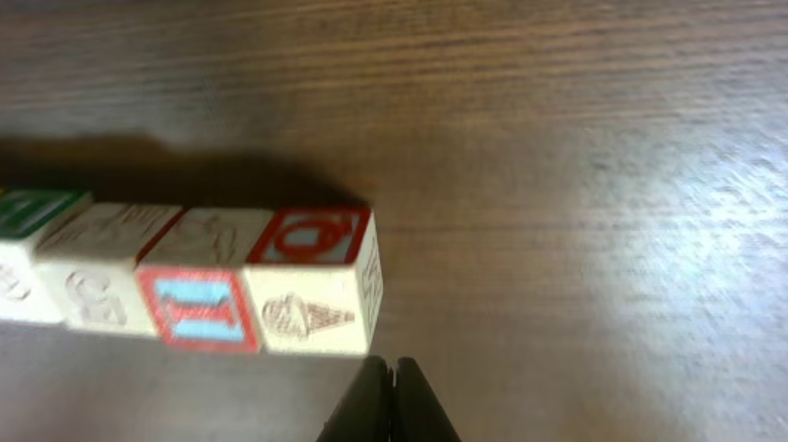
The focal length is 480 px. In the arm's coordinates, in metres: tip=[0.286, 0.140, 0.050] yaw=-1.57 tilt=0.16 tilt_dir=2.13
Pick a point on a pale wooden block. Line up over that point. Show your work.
Pale wooden block: pixel (90, 253)
Spot straight below the gripper: (413, 230)
Gap right in the picture ≈ -0.085 m
Gap up in the picture ≈ 0.002 m
Picture right, in the arm's axes = (cos(yaw), sin(yaw)) = (cos(-1.57), sin(-1.57)) = (0.001, -1.000)
Picture up, in the arm's axes = (-sin(yaw), cos(yaw)) = (1.000, 0.001)
Move = gap right × picture right + gap up × picture up = -0.085 × (0.001, -1.000) + 0.002 × (1.000, 0.001) = (0.002, 0.085) m
Goal = tip + move = (0.286, 0.140) + (0.002, 0.085) = (0.288, 0.225) m
Length of the move = √(0.002² + 0.085²) = 0.085 m
Lined up to begin with (within 0.02 m)? 0.085 ≥ 0.02, so no
